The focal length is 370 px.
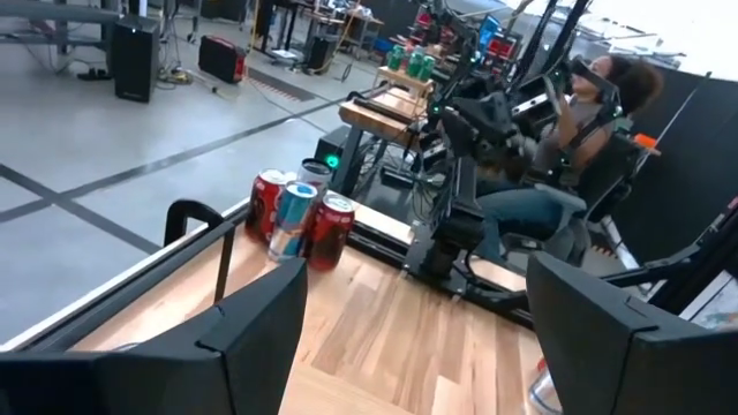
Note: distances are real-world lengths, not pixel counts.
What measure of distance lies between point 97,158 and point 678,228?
13.782 feet

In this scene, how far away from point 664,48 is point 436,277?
5.11 metres

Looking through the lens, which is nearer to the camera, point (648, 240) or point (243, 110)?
point (648, 240)

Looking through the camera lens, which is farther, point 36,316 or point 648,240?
point 648,240

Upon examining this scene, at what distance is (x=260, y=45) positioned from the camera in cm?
560.3

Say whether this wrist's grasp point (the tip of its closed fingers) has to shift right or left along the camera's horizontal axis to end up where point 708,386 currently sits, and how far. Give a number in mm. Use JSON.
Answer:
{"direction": "right", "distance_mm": 37}

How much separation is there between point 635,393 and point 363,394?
402 millimetres

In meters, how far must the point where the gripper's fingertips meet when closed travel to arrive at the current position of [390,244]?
0.67

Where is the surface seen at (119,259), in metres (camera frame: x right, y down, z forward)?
(-1.155, 0.226, 1.696)

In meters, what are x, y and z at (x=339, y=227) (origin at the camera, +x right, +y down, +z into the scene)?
(-0.052, 0.028, 0.612)

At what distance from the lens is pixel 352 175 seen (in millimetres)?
2186

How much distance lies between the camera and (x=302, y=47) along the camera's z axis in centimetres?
568.2

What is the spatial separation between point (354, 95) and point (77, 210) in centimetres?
154.3

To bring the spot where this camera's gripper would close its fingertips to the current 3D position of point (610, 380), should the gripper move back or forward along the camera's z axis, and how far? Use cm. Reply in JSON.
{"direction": "back", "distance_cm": 3.9}

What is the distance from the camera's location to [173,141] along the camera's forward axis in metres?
2.87

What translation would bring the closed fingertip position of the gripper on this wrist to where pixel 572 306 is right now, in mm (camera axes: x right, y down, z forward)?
(33, 2, -29)

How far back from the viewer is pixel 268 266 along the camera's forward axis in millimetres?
623

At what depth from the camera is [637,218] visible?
3.42 metres

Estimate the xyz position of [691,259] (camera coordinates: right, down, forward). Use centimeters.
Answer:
(50.3, 7.8, 58.0)

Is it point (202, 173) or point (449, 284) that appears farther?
point (202, 173)

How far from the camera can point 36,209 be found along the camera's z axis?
1.80m

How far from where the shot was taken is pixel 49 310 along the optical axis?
1.37m

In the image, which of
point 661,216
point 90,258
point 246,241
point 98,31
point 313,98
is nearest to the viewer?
point 246,241

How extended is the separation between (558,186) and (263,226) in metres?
1.58

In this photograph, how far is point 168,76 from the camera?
3870mm

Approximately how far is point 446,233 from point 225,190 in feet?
7.09

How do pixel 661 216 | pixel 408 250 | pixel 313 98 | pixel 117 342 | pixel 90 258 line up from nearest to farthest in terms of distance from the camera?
pixel 117 342 → pixel 408 250 → pixel 90 258 → pixel 661 216 → pixel 313 98
